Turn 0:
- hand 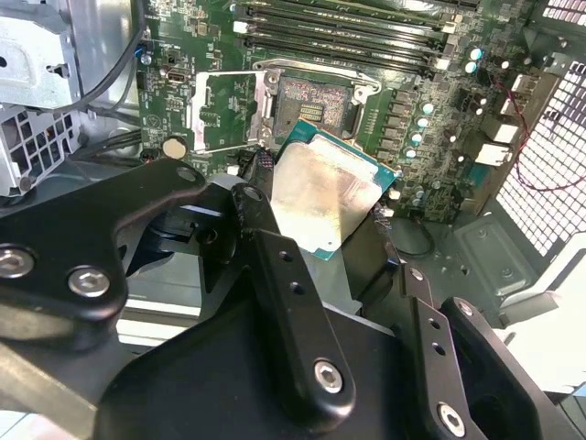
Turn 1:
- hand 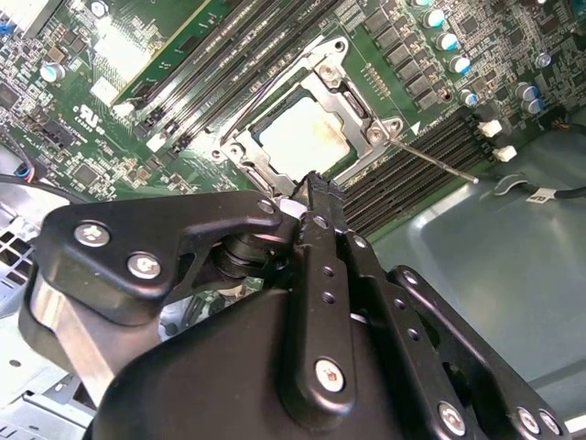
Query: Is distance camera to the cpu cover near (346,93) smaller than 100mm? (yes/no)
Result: no
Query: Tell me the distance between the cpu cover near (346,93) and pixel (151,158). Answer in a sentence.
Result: The 3D distance between the cpu cover near (346,93) and pixel (151,158) comes to 124mm.
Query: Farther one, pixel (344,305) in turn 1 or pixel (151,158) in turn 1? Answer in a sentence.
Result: Ranking pixel (344,305) in turn 1 and pixel (151,158) in turn 1 by depth, the farther comes out as pixel (151,158) in turn 1.
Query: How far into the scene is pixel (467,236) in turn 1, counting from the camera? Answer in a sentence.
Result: Judging by eye, pixel (467,236) in turn 1 is 212mm from the camera.
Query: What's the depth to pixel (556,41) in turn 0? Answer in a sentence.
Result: Pixel (556,41) in turn 0 lies at roughly 249mm from the camera.
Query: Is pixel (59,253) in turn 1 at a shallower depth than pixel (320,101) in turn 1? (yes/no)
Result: yes
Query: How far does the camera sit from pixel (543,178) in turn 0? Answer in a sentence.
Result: In camera coordinates, pixel (543,178) in turn 0 has a depth of 253mm.
